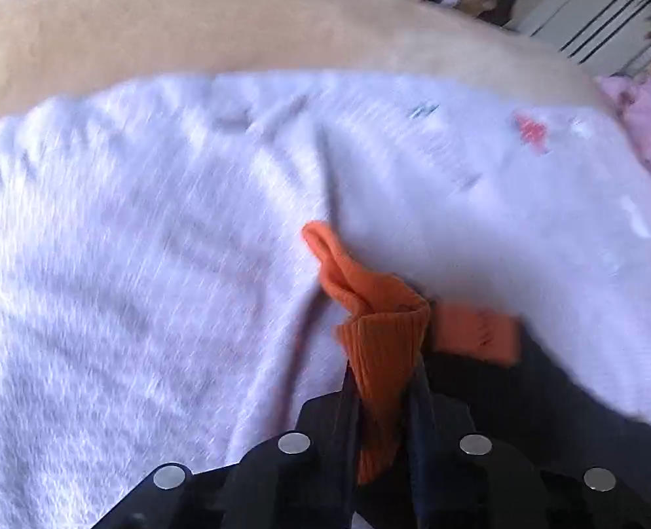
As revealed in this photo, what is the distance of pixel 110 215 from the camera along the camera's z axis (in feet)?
0.446

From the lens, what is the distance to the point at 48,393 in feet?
0.340

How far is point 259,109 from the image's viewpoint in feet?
0.636

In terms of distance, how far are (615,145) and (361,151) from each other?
1.693 ft

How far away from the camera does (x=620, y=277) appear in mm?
318

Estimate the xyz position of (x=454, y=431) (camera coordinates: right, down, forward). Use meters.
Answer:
(0.026, 0.035, 0.076)

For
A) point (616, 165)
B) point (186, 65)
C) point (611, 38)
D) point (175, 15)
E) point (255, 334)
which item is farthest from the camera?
point (611, 38)

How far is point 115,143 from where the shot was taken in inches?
5.90

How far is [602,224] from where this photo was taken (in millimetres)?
353

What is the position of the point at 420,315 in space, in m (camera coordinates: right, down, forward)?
(0.025, 0.014, 0.105)

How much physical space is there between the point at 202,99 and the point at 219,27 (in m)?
0.111

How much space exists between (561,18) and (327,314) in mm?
3515

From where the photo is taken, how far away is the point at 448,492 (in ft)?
0.207

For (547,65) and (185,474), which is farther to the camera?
(547,65)

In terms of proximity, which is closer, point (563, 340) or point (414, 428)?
point (414, 428)

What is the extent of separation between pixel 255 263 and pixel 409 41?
0.327m

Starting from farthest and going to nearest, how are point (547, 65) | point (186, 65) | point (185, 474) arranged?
point (547, 65)
point (186, 65)
point (185, 474)

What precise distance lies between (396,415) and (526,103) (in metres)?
0.438

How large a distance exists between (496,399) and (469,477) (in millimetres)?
110

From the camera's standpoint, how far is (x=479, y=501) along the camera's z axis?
0.196 feet

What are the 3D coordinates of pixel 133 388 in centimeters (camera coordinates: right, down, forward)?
(-6.5, 4.0, 11.8)

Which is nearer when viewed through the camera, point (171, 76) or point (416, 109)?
point (171, 76)

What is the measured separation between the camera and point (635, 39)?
74.21 inches
